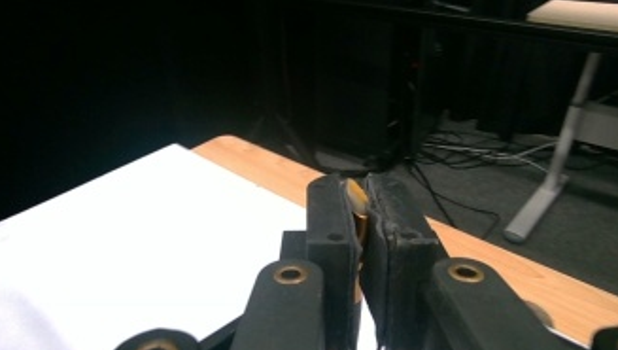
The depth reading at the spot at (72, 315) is 39.4 cm.
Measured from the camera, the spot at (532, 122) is 193.9 cm away.
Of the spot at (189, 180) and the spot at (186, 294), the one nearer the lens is the spot at (186, 294).
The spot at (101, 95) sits 115.3 cm from the camera.
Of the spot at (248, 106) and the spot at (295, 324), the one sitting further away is the spot at (248, 106).
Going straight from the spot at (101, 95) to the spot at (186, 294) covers 93.4 cm.
